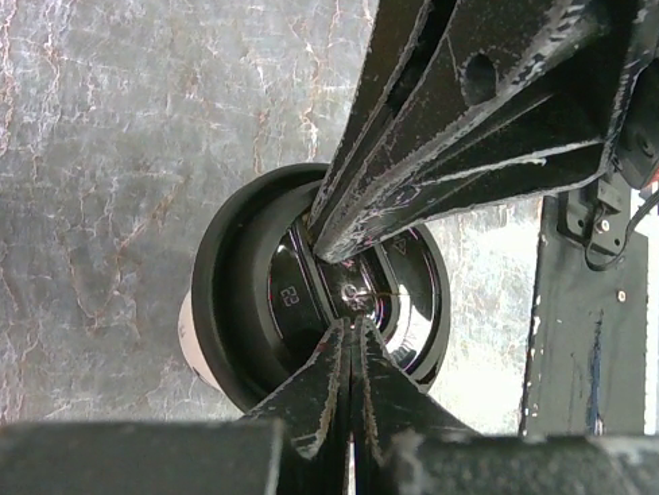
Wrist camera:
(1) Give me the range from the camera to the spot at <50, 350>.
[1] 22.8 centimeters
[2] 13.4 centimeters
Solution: [1] 22.8 centimeters
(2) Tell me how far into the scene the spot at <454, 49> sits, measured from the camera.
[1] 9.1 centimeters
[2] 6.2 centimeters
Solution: [1] 9.1 centimeters
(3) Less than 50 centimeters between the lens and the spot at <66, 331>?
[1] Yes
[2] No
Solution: [1] Yes
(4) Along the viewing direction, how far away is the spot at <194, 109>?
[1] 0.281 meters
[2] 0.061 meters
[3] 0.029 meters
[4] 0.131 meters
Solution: [1] 0.281 meters
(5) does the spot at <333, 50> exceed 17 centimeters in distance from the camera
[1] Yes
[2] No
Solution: [1] Yes
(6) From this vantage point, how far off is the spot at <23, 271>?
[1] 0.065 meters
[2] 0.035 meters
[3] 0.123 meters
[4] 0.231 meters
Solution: [4] 0.231 meters
